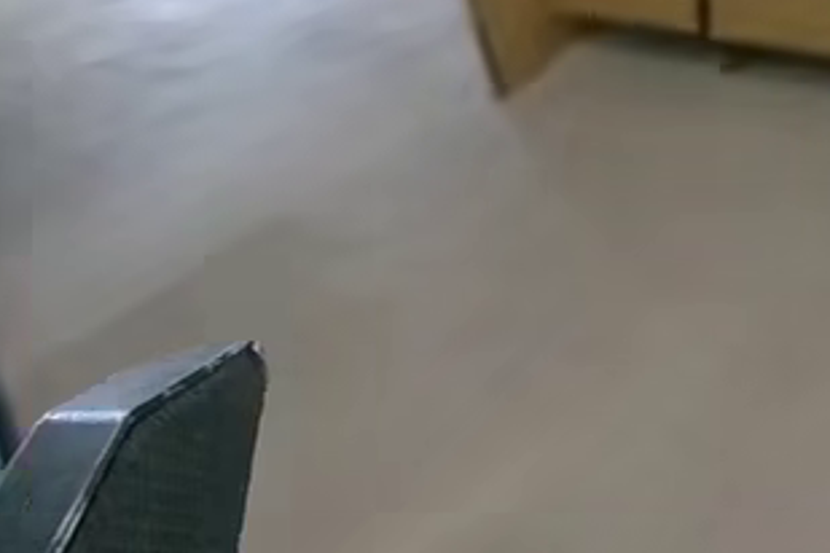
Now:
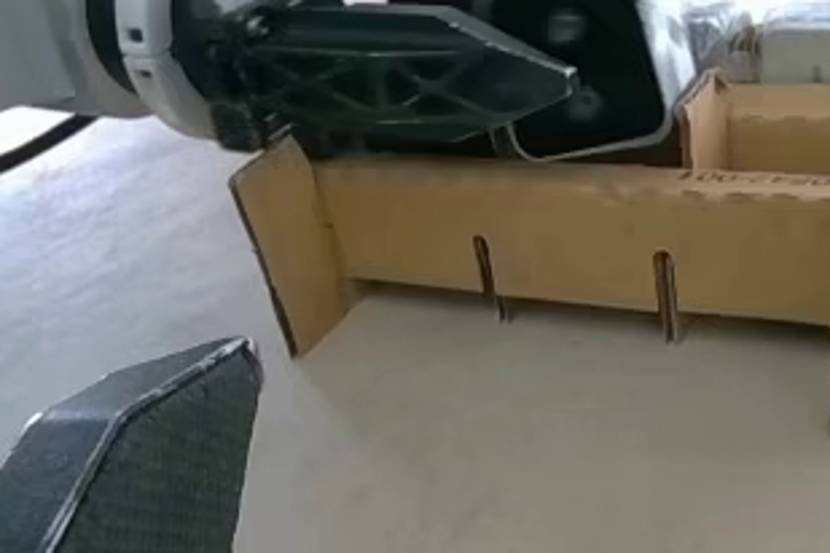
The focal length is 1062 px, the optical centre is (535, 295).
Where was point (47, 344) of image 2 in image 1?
[254, 80]
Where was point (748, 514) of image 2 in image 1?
out of view
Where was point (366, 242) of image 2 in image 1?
out of view
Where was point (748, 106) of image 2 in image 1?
out of view
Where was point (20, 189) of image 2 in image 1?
out of view
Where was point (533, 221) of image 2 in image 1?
out of view
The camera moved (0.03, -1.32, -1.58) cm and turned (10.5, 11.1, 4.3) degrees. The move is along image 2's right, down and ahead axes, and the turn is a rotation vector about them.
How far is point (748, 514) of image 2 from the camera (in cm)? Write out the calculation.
Match in image 1: out of view, so can't triangulate
Depth by eye: about 20.3 cm
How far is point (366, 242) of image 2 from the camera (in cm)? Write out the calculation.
Match in image 1: out of view, so can't triangulate
Depth by eye: about 27.0 cm
